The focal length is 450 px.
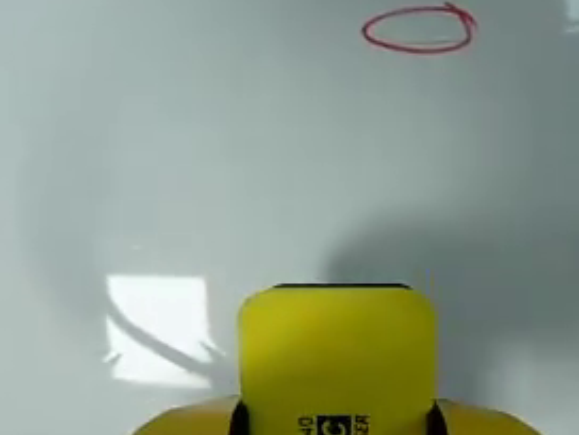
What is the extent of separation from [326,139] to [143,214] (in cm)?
7.8

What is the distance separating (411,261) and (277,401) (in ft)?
0.267

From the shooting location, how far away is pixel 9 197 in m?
0.186

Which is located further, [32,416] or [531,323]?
[32,416]

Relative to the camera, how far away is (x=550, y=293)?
0.150m

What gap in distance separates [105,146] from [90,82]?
0.104 feet

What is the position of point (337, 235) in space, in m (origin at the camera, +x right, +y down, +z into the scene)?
(0.017, 0.007, 0.163)

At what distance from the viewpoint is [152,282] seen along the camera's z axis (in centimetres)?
17.3

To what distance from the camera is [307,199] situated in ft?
0.540

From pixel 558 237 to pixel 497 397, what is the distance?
0.221ft

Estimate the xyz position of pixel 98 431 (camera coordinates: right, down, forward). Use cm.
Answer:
(-9.0, 9.8, 17.7)

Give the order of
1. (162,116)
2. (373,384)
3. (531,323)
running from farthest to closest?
(162,116) → (531,323) → (373,384)

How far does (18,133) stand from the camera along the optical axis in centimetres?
18.6

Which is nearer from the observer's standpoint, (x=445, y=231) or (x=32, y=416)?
(x=445, y=231)

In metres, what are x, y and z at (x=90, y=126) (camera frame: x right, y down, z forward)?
(-0.087, -0.038, 0.179)

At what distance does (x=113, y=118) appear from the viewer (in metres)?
0.178

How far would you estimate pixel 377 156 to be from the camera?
0.528ft

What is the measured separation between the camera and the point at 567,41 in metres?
0.150

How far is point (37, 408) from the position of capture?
183mm

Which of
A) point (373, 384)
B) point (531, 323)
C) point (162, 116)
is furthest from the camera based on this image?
point (162, 116)

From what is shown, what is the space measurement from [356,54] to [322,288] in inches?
4.00

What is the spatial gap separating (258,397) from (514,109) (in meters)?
0.136

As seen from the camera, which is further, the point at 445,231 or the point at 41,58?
the point at 41,58
